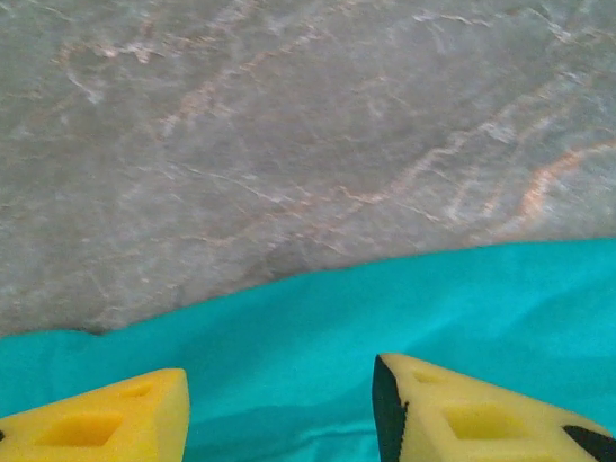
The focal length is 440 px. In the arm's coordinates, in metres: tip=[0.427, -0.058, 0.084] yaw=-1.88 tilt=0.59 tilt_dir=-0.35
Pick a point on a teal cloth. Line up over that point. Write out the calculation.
Teal cloth: pixel (535, 319)
Going straight down, the gripper lands at: (277, 335)
Error right in the image: about 0.093 m
Error up in the image: about 0.005 m
Image right, in the arm's axes = (cos(yaw), sin(yaw)) = (cos(-1.88), sin(-1.88)) = (-0.304, -0.953)
Image up, in the arm's axes = (-sin(yaw), cos(yaw)) = (0.953, -0.304)
Move = error right * image right + error up * image up = 0.093 * (-0.304, -0.953) + 0.005 * (0.953, -0.304) = (-0.024, -0.090) m
New position = tip + move = (0.427, -0.058) + (-0.024, -0.090) = (0.403, -0.148) m
Length of the move = sqrt((-0.024)^2 + (-0.090)^2) = 0.093 m
Lined up to begin with (within 0.02 m)? 0.093 >= 0.02, so no
